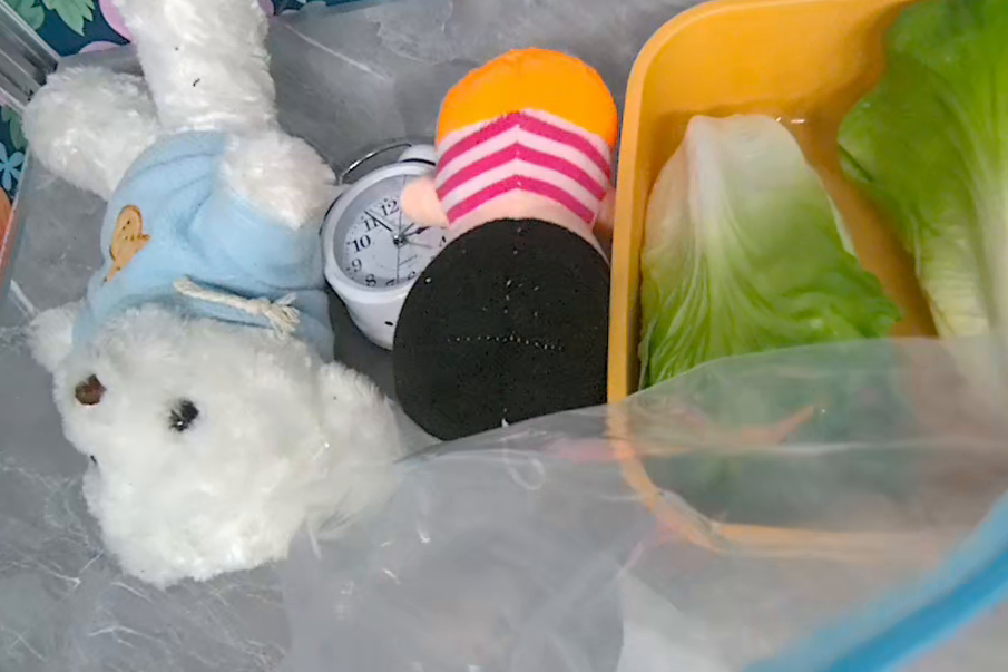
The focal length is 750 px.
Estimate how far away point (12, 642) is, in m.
0.38
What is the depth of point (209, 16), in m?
0.37
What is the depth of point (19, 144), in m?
0.55
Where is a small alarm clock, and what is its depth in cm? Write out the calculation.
Pixel: (379, 247)
Edge pixels: (343, 303), (426, 144)
Apparent size = √((426 − 343)² + (303 − 144)²) = 179 px
Physical size ≈ 9.5 cm
Depth = focal length × physical size / apparent size = 750 × 9.5 / 179 = 39.8 cm
